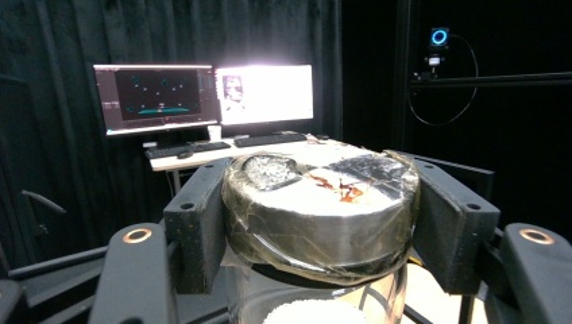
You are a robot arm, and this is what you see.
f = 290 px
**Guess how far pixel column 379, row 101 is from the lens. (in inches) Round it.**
Depth: 58 in.

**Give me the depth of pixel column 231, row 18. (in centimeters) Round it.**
That's 208 cm.

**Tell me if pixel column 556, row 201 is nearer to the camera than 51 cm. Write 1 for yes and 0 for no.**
0

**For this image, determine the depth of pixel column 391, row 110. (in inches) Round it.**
About 59 in.

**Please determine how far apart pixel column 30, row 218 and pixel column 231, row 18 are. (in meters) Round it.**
Just about 1.68 m.

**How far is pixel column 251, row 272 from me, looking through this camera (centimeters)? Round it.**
About 8 cm.

